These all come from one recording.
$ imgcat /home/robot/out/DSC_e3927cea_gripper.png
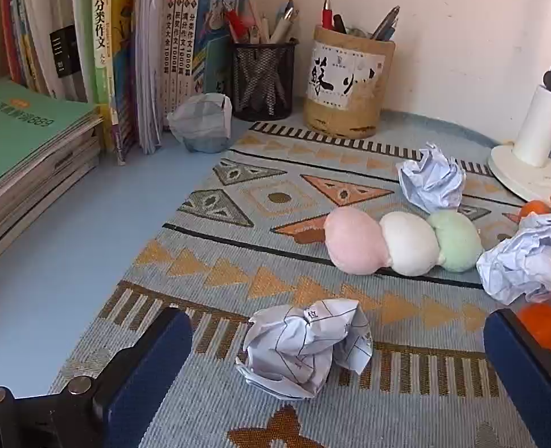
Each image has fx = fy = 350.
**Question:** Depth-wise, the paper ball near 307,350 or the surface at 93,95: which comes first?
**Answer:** The paper ball near 307,350 is nearer.

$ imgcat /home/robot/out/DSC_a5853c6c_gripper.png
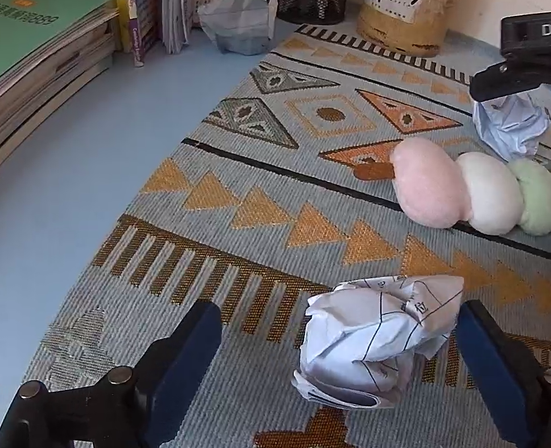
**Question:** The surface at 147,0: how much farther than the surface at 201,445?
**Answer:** About 131 millimeters further away.

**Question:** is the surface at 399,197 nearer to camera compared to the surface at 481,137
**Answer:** yes

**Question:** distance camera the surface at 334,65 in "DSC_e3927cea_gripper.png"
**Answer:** Approximately 345 millimeters.

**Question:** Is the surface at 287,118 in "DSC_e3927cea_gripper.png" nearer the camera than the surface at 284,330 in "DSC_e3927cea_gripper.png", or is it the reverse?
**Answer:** That's the surface at 284,330 in "DSC_e3927cea_gripper.png".

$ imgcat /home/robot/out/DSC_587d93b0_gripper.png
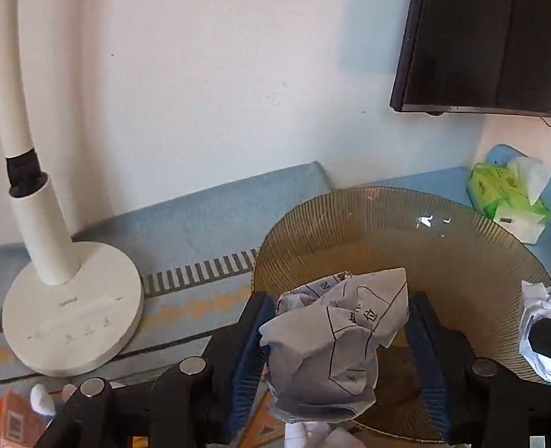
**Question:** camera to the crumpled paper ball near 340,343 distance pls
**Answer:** Close to 91 millimeters.

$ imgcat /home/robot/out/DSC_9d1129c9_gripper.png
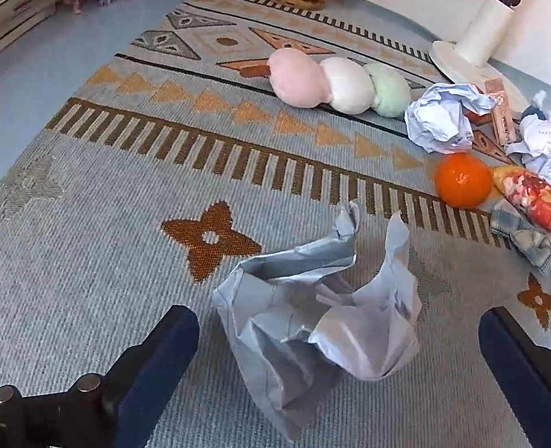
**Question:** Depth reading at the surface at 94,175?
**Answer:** It's roughly 156 millimeters from the lens.

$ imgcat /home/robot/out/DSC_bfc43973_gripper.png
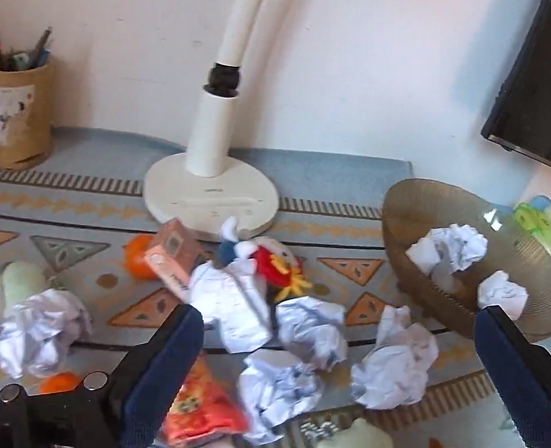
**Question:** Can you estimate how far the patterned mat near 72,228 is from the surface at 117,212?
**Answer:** The distance is about 53 millimeters.

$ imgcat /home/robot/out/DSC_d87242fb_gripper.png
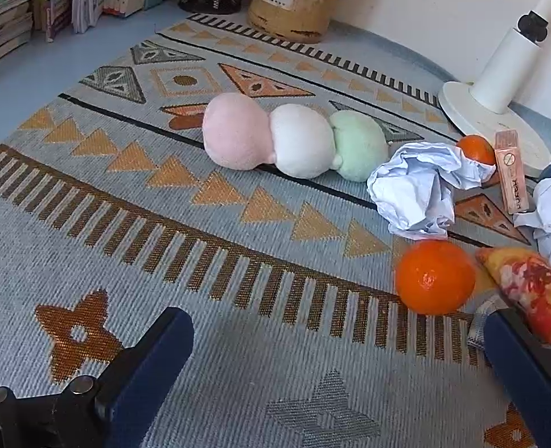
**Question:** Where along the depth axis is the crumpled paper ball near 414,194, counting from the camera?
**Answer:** 137 millimeters, roughly.

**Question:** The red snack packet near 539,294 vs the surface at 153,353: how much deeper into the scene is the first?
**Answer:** The gap is 62 millimeters.

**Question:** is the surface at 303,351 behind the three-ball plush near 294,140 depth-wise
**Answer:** no

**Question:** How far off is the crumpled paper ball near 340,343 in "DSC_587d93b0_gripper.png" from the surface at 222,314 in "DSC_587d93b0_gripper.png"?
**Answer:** roughly 234 millimeters

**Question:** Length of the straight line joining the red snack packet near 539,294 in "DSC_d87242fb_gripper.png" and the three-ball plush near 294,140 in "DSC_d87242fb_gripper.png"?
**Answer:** Just about 161 millimeters.

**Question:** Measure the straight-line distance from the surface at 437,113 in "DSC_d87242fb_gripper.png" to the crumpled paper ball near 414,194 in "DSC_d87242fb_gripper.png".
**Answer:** ~230 millimeters

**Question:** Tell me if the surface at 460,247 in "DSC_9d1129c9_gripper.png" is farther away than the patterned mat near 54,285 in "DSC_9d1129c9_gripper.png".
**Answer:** yes

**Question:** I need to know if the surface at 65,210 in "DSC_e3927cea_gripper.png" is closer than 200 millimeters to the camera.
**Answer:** no

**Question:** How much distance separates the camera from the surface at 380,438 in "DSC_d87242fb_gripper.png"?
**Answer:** It's 115 millimeters away.

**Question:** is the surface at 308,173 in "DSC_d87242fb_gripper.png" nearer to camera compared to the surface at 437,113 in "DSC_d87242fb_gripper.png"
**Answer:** yes

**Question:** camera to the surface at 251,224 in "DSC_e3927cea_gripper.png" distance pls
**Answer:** Roughly 258 millimeters.

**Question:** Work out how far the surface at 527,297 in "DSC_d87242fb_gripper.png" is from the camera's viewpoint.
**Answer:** About 154 millimeters.

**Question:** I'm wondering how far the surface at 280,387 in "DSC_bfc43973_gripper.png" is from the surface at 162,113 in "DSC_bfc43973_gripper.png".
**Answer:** The distance is about 367 millimeters.

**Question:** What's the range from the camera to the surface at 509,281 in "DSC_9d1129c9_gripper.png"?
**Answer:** The camera is 178 millimeters from the surface at 509,281 in "DSC_9d1129c9_gripper.png".

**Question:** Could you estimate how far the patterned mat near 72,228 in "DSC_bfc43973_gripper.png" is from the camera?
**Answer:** About 305 millimeters from the camera.

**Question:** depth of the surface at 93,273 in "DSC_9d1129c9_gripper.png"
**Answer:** I'd say 128 millimeters.

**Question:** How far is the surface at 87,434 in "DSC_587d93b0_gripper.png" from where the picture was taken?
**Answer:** Estimated at 56 millimeters.

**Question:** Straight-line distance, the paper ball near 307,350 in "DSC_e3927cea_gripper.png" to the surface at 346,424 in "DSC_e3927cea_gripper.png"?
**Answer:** Around 48 millimeters.

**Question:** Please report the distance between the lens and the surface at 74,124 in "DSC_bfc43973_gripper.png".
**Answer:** The depth is 408 millimeters.

